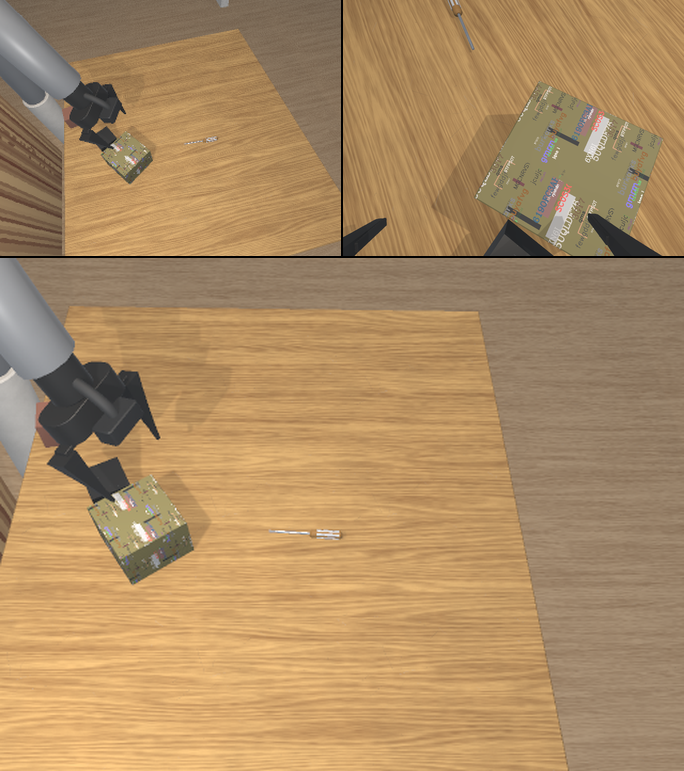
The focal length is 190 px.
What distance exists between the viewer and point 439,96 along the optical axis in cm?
22.5

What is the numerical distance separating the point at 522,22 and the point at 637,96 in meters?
0.168

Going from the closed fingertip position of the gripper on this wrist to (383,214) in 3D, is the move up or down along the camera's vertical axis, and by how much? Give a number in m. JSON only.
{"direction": "down", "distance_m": 0.039}

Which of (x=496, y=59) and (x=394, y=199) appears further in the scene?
(x=496, y=59)

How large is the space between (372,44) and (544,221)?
0.291 meters

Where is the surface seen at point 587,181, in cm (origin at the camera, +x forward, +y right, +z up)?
(12.5, 4.9, -3.5)

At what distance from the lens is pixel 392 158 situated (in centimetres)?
20.7

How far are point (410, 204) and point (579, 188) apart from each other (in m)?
0.167

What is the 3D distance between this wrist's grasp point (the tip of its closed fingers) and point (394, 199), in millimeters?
147

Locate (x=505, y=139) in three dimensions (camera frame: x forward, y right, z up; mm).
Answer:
(209, -9, -13)

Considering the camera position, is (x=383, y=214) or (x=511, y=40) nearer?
(x=383, y=214)

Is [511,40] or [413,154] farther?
[511,40]

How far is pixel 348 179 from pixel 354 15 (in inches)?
8.67

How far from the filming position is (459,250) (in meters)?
0.182

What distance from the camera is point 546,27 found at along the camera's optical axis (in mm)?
247

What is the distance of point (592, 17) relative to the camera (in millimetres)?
250

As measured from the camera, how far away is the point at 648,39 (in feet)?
0.783

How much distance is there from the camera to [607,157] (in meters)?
0.129

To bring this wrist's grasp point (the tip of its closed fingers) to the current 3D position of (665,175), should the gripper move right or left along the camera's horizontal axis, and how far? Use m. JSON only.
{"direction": "right", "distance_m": 0.168}

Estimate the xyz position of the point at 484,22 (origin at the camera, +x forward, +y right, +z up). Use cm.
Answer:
(25.2, -3.9, 13.8)

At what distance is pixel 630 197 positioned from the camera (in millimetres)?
122

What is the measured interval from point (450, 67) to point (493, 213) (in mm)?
175

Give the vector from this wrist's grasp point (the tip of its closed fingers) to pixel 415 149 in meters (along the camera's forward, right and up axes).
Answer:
(0.108, -0.094, 0.024)

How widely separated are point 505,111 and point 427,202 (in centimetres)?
12.4

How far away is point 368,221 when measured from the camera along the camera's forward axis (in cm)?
19.1
